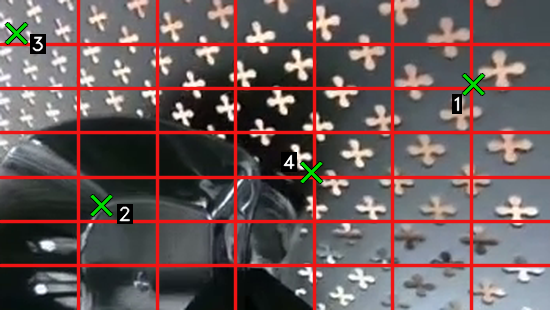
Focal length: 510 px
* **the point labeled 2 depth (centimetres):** 11.5
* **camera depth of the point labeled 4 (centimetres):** 13.9
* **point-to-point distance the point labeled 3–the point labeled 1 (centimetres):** 13.5
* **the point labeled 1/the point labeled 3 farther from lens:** point labeled 3
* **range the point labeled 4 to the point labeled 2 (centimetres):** 5.6
